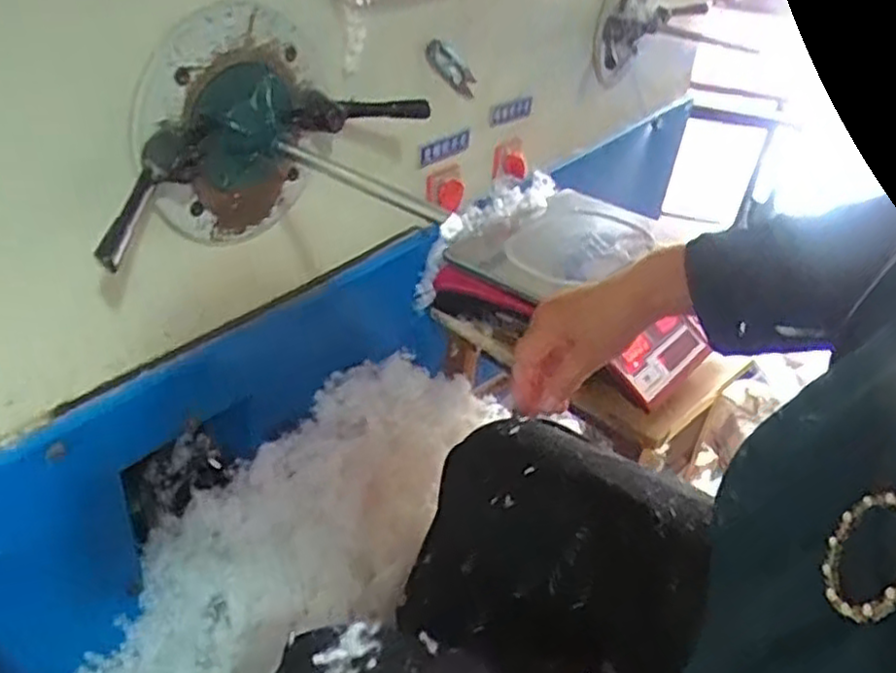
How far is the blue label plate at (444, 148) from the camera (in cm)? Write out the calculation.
Edge pixels: (419, 157), (470, 138)
Real size ≈ 6.7 cm
Size in pixels = √((470 - 419)² + (157 - 138)²) = 54 px
Focal length ≈ 720 px
Depth = focal length × real size / size in pixels = 720 × 6.7 / 54 = 89.3 cm
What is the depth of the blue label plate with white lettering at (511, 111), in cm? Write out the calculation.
Edge pixels: (489, 118), (532, 104)
Real size ≈ 6.2 cm
Size in pixels = √((532 - 489)² + (118 - 104)²) = 45 px
Depth = focal length × real size / size in pixels = 720 × 6.2 / 45 = 99.2 cm
